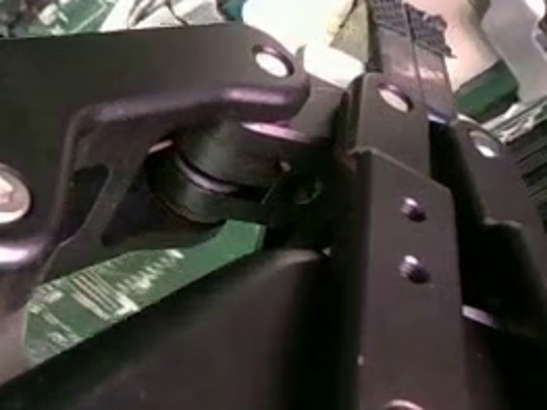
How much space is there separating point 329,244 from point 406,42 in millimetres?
60

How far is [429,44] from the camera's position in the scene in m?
0.144

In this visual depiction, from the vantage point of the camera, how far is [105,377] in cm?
6.6

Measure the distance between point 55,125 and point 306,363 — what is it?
0.033 m

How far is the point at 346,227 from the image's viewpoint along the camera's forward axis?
0.088 m

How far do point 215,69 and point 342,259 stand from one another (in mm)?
33

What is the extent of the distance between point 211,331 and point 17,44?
39mm

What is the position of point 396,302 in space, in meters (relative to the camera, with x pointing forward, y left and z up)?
(0.077, -0.011, -0.009)

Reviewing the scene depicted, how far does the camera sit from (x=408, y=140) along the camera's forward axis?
0.360ft

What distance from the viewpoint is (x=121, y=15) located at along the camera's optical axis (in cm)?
17.3

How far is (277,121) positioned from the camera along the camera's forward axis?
11.1 cm

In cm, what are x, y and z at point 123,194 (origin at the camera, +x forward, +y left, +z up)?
(10.5, 1.9, 0.1)

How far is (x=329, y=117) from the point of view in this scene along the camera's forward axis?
4.66 inches

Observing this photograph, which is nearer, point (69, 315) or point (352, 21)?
point (352, 21)

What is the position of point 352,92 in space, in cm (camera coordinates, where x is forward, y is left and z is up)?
(11.8, -1.1, 1.6)

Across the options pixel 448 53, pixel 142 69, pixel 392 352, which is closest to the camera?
pixel 392 352

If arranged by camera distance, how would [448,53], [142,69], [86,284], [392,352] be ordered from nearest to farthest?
[392,352]
[142,69]
[448,53]
[86,284]

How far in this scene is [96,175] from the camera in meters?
0.098

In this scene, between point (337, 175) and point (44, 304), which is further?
point (44, 304)

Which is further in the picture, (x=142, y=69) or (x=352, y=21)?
(x=352, y=21)

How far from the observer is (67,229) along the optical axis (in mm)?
97

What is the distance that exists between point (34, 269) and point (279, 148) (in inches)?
1.80

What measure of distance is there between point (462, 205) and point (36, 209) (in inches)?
2.29
